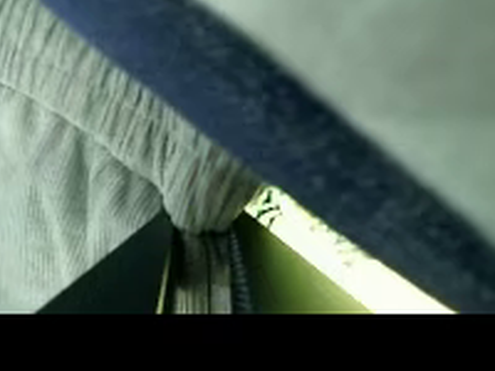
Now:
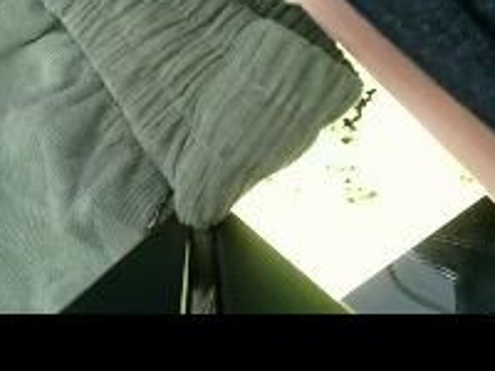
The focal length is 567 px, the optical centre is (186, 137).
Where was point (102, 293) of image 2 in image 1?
on the gripper
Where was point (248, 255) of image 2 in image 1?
on the gripper
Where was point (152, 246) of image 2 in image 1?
on the gripper
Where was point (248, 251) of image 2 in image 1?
on the gripper
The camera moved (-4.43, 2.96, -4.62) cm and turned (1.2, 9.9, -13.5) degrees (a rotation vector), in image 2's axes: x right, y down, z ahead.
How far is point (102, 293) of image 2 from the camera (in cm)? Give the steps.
Same point in image 1: it moves with the camera, so can't triangulate
Depth by eye ≈ 10.7 cm
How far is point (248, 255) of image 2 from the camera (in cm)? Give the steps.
Same point in image 1: it moves with the camera, so can't triangulate
Depth by eye ≈ 12.4 cm
